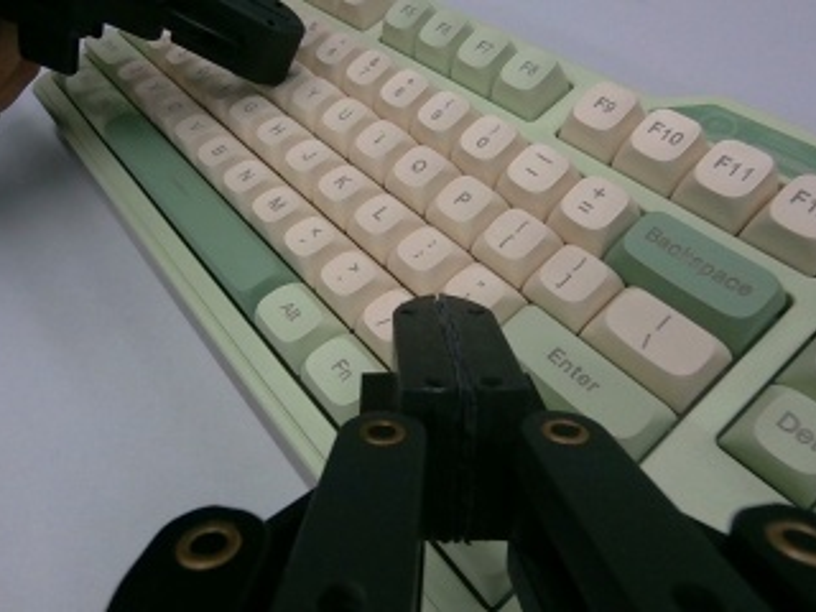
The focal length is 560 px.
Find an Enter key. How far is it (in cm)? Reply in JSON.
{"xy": [577, 371], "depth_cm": 12.2}
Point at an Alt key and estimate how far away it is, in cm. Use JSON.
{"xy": [289, 317], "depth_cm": 14.6}
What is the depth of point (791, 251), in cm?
12.5
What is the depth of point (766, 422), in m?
0.107
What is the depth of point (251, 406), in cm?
16.5
